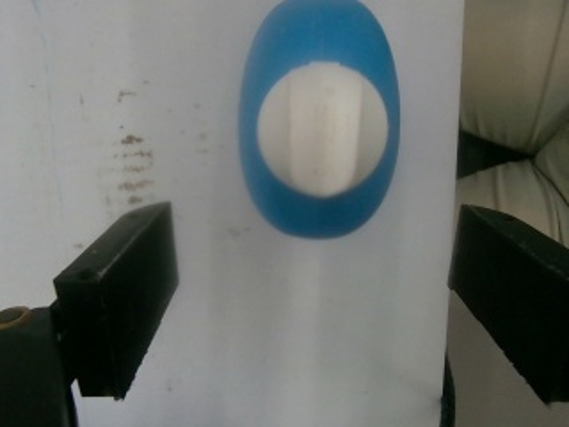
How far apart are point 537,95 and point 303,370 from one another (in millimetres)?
355

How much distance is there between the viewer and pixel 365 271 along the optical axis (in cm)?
29.5

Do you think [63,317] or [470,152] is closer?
[63,317]

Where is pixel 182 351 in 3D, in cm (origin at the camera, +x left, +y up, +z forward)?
(8.3, -11.2, 31.1)

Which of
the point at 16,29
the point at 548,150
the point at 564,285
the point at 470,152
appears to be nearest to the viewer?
the point at 564,285

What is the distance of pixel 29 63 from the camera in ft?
0.923

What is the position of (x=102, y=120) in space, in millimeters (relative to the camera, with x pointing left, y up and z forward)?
(137, 70, 286)

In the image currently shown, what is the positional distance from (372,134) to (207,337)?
25.7 centimetres

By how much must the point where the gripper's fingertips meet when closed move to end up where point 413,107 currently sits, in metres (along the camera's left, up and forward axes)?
(-0.085, 0.083, 0.163)

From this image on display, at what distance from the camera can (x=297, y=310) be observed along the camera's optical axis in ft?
0.991

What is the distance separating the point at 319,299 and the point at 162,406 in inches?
6.36

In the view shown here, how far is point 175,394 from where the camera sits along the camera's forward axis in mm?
317

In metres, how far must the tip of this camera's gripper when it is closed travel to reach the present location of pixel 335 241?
0.180

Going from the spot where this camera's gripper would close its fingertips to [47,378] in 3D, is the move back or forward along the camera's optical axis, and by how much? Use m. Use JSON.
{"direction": "back", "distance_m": 0.061}

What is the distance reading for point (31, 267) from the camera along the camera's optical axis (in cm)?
30.6

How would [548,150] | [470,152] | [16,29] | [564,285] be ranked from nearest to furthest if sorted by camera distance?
[564,285], [16,29], [548,150], [470,152]

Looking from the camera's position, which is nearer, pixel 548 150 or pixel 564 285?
pixel 564 285

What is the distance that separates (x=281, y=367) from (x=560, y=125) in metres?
0.376

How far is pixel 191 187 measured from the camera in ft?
0.954

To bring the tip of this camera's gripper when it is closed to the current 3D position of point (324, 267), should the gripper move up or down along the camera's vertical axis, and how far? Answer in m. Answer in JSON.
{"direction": "down", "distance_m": 0.034}

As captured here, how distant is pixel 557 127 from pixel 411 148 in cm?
23.9

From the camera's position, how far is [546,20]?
1.209 feet

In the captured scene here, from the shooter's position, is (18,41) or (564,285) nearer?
(564,285)

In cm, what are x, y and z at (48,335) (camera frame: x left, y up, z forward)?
(3.8, -2.0, 6.1)

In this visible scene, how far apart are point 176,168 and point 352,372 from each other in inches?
8.32

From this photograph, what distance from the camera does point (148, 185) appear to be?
29.2cm

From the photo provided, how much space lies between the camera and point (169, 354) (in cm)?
31.2
